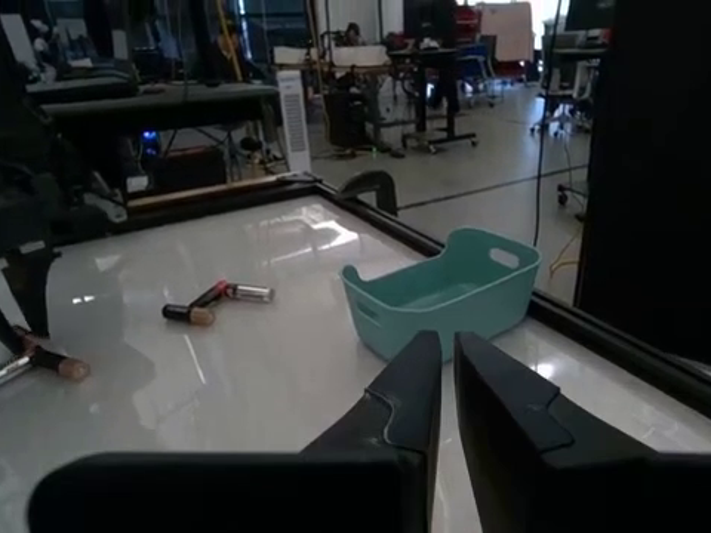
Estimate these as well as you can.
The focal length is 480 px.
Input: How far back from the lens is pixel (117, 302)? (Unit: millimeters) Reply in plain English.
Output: The distance from the camera to pixel (117, 302) is 497 mm.
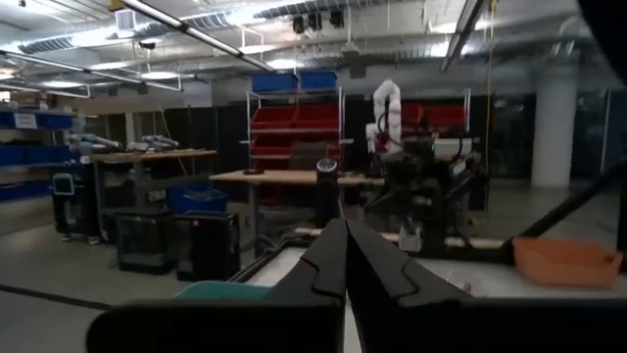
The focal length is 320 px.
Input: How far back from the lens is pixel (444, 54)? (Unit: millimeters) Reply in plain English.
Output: The distance from the camera to pixel (444, 54) is 4454 mm.
